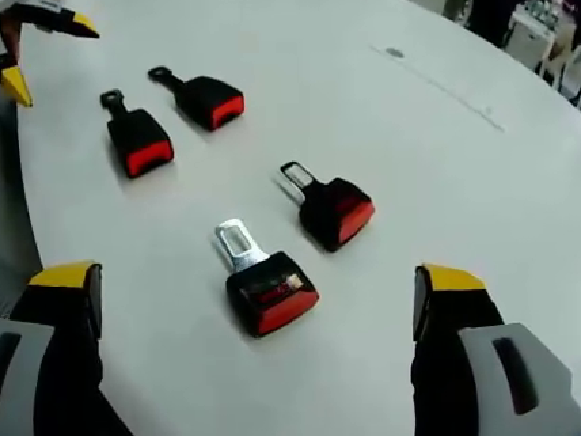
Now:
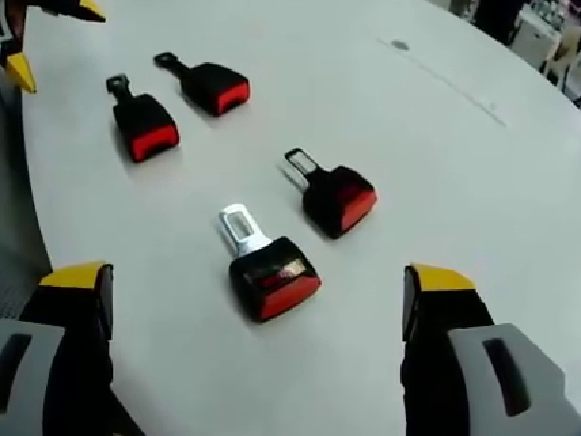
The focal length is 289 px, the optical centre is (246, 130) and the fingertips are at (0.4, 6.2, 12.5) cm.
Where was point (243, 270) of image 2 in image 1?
[240, 285]
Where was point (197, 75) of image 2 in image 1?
[192, 89]
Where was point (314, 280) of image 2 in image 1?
[312, 294]
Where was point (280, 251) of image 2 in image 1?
[277, 266]
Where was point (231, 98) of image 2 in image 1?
[226, 112]
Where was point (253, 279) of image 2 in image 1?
[249, 294]
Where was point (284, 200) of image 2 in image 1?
[280, 214]
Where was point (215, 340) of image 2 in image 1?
[212, 355]
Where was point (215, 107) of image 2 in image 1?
[209, 122]
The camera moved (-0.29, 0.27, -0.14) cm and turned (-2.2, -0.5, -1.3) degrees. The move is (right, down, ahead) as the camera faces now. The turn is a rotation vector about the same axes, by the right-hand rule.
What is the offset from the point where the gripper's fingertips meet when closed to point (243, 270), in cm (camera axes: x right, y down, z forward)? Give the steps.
Same point in image 1: (240, 285)
Lens distortion: too large to triangulate
Depth by eye: about 17.5 cm
Right of the camera: about -0.2 cm
Down from the camera: about 9.3 cm
From the fingertips = (right, down, depth) - fingertips = (-0.2, 9.3, 17.5) - (0.4, 6.2, 12.5) = (-0.6, 3.1, 5.0) cm
Between the fingers? no
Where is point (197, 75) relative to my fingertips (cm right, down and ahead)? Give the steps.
Same point in image 1: (192, 89)
Lens distortion: small
With the camera's turn undone = (192, 89) rotated by (2.2, 0.5, 1.3) degrees = (195, 76)
Shift in x = 195 - 197 = -2 px, too small to triangulate
Depth by eye: about 32.3 cm
Right of the camera = (x - centre x) * depth / focal length = (197 - 246) * 32.3 / 289 = -5.5 cm
Down from the camera = (y - centre y) * depth / focal length = (75 - 130) * 32.3 / 289 = -6.1 cm
From the fingertips = (right, down, depth) - fingertips = (-5.5, -6.1, 32.3) - (0.4, 6.2, 12.5) = (-5.9, -12.3, 19.8) cm
Between the fingers? no
